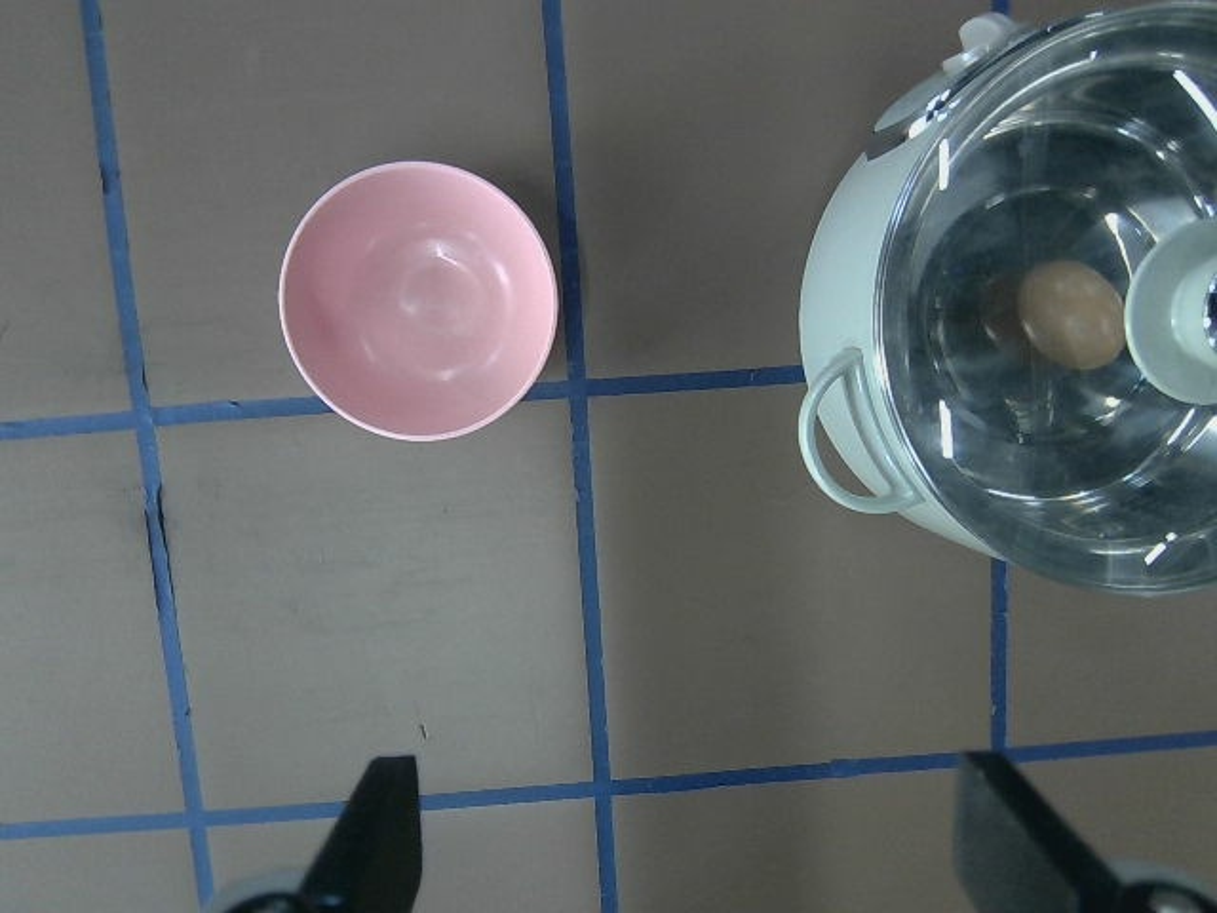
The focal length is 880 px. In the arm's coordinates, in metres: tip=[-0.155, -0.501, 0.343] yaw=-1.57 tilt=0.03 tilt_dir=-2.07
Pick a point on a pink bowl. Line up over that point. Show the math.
Pink bowl: at (415, 280)
Spot straight below the gripper: (618, 488)
Offset right in the image ≈ -0.107 m
Offset up in the image ≈ 0.115 m
Image right, in the arm's axes = (cos(yaw), sin(yaw)) = (cos(-1.57), sin(-1.57)) = (0.001, -1.000)
Image up, in the arm's axes = (-sin(yaw), cos(yaw)) = (1.000, 0.001)
Move = offset right × image right + offset up × image up = -0.107 × (0.001, -1.000) + 0.115 × (1.000, 0.001) = (0.115, 0.107) m
Goal = tip + move = (-0.155, -0.501) + (0.115, 0.107) = (-0.040, -0.394) m
Distance to move = √(0.115² + 0.107²) = 0.157 m
Lined up before the move (within 0.02 m)? 0.157 ≥ 0.02, so no
